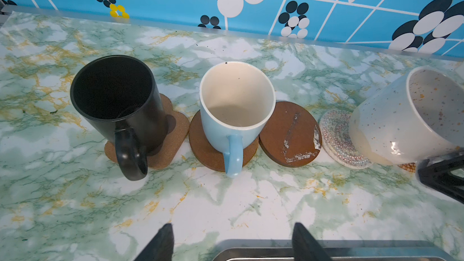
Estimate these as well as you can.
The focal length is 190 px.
Q: Work out how the tool tip must move in its own frame to touch the black mug @ (114, 91). Measure in mm.
A: Travel 148 millimetres to the left, 15 millimetres up and 175 millimetres forward.
Q: to point at the speckled mug @ (419, 120) how must the gripper move in left right and up down
Measure in mm.
A: Approximately 182 millimetres to the right and 9 millimetres up.
Q: How far must you still advance to be level with the speckled mug @ (419, 120) in mm?
A: 100 millimetres or so.
